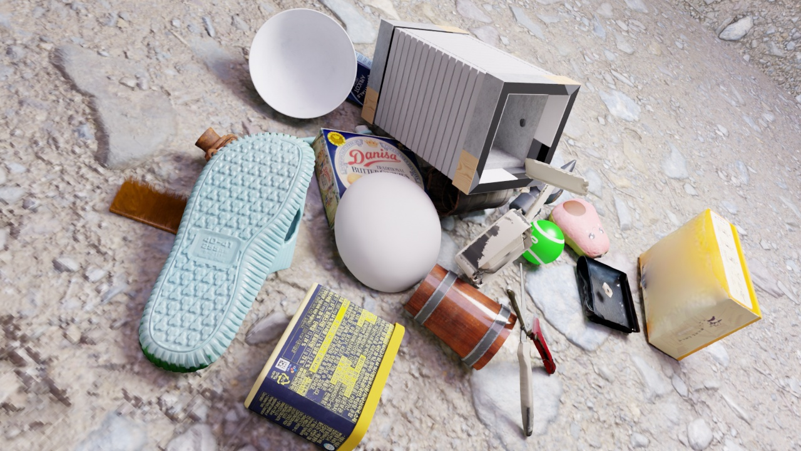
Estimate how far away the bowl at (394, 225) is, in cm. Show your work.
Opposite edges: (388, 172), (388, 293)
Real span ≈ 14.5 cm
Apparent span = 293 - 172 = 121 px
Focal length ≈ 570 px
Depth = focal length · real span / apparent span = 570 · 14.5 / 121 = 68.3 cm
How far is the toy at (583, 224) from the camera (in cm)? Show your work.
Opposite edges: (564, 201), (601, 256)
Real span ≈ 10.6 cm
Apparent span = √((601 - 564)² + (256 - 201)²) = 66 px
Depth = focal length · real span / apparent span = 570 · 10.6 / 66 = 91.5 cm
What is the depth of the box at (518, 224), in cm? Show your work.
Opposite edges: (461, 269), (569, 168)
Real span ≈ 18.4 cm
Apparent span = √((569 - 461)² + (269 - 168)²) = 148 px
Depth = focal length · real span / apparent span = 570 · 18.4 / 148 = 70.9 cm
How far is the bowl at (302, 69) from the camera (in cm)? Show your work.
Opposite edges: (302, 8), (302, 118)
Real span ≈ 15.5 cm
Apparent span = 118 - 8 = 110 px
Depth = focal length · real span / apparent span = 570 · 15.5 / 110 = 80.3 cm
